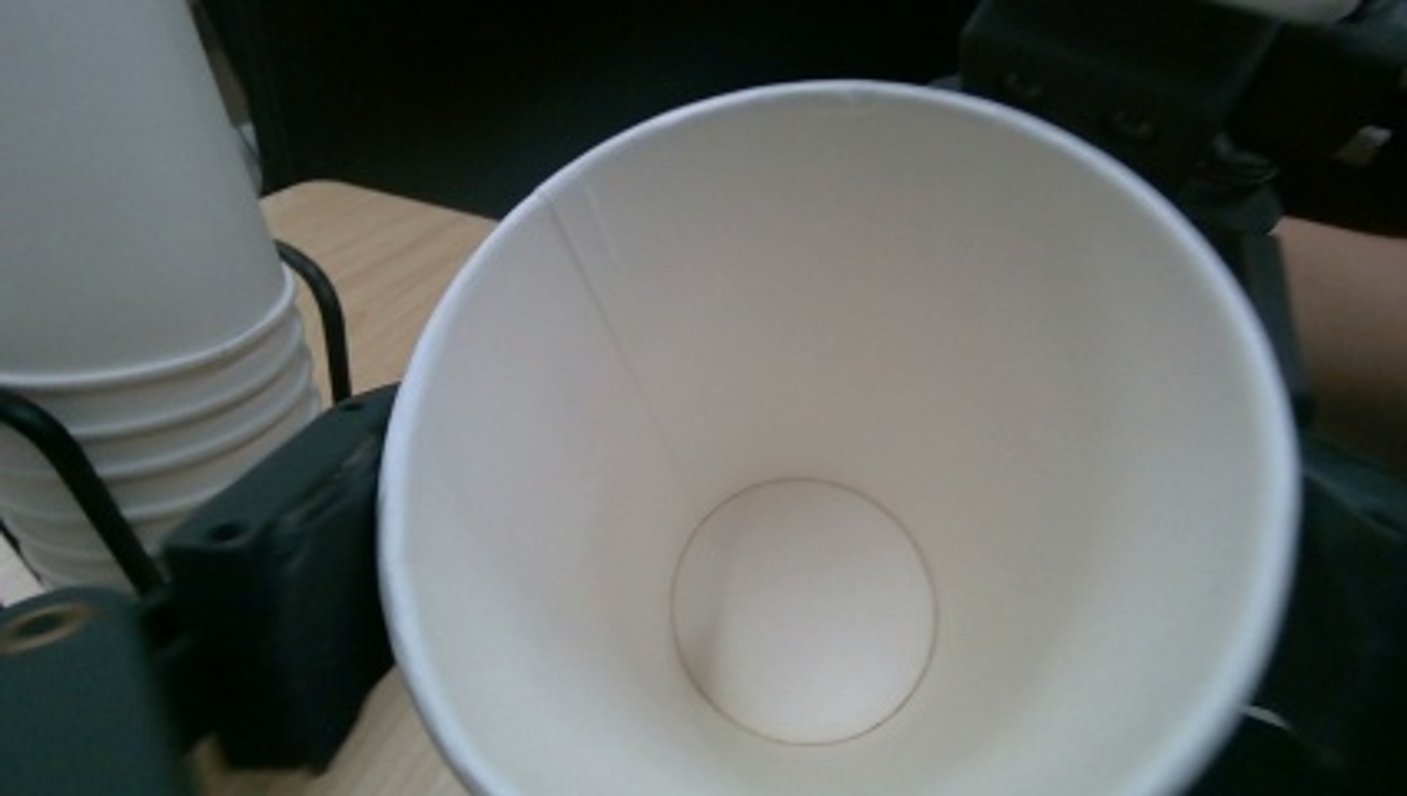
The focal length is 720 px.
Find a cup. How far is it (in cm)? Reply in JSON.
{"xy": [831, 499], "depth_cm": 12.7}
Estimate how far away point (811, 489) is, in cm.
13.0
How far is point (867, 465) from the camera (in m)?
0.12
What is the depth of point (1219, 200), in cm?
12.9
